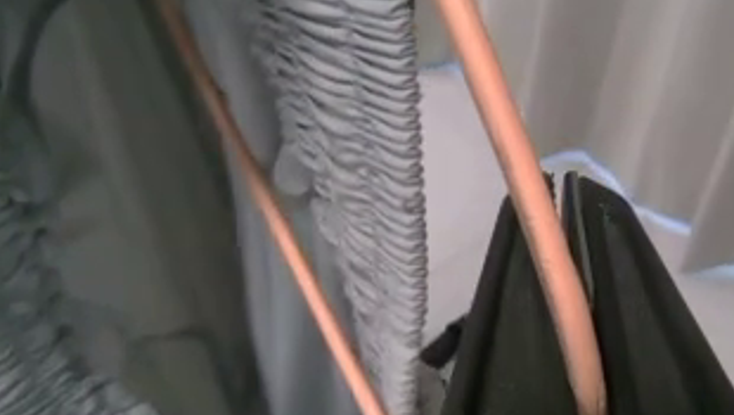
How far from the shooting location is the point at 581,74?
1.436m

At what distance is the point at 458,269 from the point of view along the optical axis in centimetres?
138.4

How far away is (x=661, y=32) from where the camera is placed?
126.7cm

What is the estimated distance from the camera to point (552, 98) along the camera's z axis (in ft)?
4.873

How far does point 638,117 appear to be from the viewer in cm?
139.3

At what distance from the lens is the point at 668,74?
1.286m

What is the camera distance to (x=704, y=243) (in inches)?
52.24

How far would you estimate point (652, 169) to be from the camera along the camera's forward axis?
1.417 m
